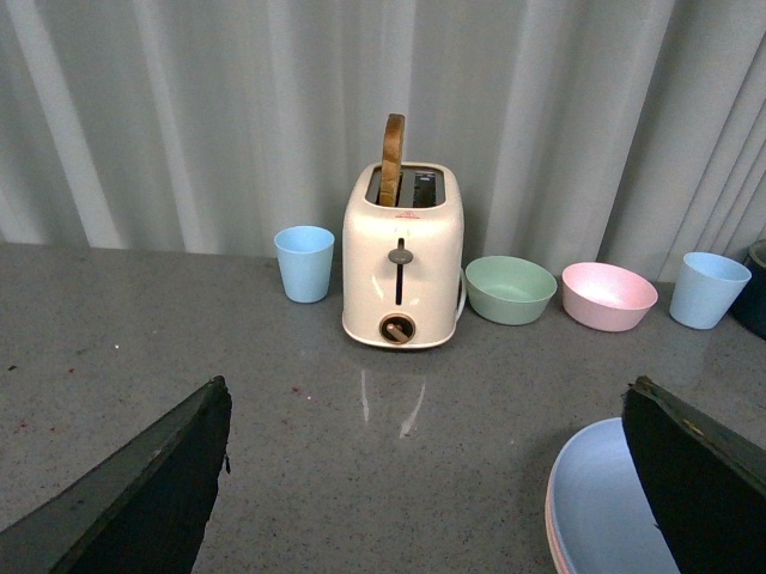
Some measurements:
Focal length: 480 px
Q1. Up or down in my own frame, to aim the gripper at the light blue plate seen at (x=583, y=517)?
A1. Down.

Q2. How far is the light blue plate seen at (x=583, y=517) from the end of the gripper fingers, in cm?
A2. 34.9 cm.

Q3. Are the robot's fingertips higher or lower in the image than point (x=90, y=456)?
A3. Higher.

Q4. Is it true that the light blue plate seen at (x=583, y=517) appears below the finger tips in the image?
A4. Yes.

